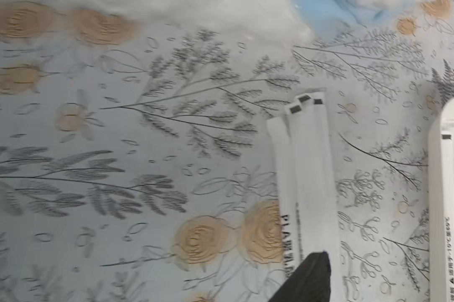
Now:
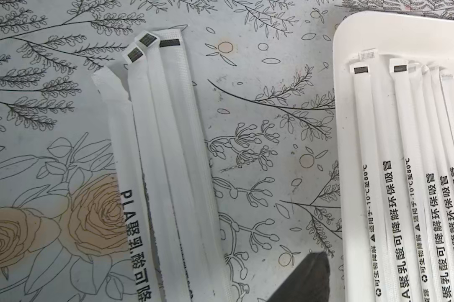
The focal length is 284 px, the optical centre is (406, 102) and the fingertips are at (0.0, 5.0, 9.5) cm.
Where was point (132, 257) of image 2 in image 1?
[286, 269]
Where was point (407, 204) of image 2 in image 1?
out of view
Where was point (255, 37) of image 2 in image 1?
[371, 101]
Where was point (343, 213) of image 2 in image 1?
[430, 256]
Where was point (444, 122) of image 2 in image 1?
out of view
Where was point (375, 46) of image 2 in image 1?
out of view
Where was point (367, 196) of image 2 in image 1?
[448, 244]
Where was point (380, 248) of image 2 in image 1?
out of view
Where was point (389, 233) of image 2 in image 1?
out of view
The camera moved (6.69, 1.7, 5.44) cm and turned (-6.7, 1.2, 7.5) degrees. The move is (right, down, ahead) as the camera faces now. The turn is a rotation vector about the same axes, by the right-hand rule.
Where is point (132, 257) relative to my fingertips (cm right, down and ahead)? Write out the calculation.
Same point in image 1: (286, 269)
Lens distortion: small
Without the rotation = (286, 269) rotated by (6.7, -1.2, -7.5) degrees = (306, 242)
Shift in x = 306 - 132 = 174 px
Pixels from centre = 306 - 406 = -100 px
Depth = (focal length * move right - pixels from centre * move ahead) / shift = (284 * 6.69 - (-100) * 5.44) / 174 = (1899.96 - (-544)) / 174 = 2443.96 / 174 = 14.0 cm
Right of the camera ≈ -13.6 cm
Down from the camera ≈ 7.2 cm
Offset = (right, down, depth) - fingertips = (-13.6, 7.2, 14.0) - (0.0, 5.0, 9.5) = (-13.6, 2.2, 4.5) cm
Between the fingers? no
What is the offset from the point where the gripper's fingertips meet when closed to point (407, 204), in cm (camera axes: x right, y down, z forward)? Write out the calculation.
Same point in image 1: out of view, so can't triangulate
Depth by eye ≈ 19.4 cm
Right of the camera ≈ 0.1 cm
Down from the camera ≈ 6.6 cm
Offset = (right, down, depth) - fingertips = (0.1, 6.6, 19.4) - (0.0, 5.0, 9.5) = (0.1, 1.6, 9.9) cm
Between the fingers? no
